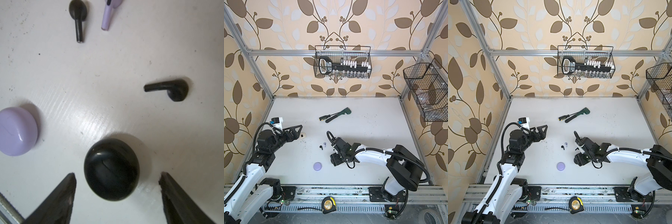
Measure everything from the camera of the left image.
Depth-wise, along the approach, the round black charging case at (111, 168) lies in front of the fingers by 0.8 cm.
